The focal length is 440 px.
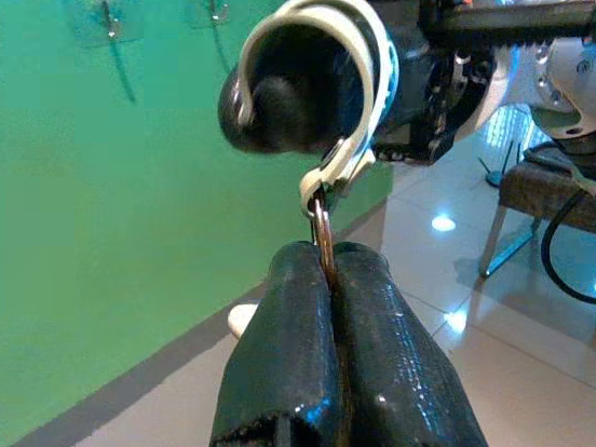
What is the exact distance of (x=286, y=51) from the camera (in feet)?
0.329

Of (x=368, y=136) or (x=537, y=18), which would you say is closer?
(x=368, y=136)

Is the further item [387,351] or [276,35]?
[276,35]

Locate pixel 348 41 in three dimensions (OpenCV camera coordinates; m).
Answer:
(0.010, -0.036, 0.087)

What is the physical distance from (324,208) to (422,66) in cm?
7.0

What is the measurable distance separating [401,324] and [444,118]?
0.108m

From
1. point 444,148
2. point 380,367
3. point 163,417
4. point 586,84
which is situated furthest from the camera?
point 163,417

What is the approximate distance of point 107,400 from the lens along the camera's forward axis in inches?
16.40

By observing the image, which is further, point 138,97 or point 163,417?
point 163,417

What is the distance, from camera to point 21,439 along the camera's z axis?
360mm

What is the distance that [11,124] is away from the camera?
10.94 inches

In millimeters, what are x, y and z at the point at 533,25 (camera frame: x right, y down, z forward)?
(67, -56, 126)

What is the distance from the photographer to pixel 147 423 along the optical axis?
47.1cm

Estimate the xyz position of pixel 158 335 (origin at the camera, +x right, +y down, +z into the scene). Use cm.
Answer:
(-13.9, 11.1, 43.0)

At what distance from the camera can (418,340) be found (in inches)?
2.55

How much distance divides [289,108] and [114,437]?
459 mm

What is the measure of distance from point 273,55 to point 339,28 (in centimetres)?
1.9

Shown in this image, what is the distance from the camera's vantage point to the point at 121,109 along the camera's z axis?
0.331m

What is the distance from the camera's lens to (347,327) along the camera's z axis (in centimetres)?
6.9

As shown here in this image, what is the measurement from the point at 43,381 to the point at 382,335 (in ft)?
1.241

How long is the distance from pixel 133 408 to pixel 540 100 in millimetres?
448

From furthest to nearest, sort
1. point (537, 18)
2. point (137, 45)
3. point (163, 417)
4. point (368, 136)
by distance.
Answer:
point (163, 417) > point (137, 45) > point (537, 18) > point (368, 136)

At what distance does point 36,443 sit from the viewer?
372 mm
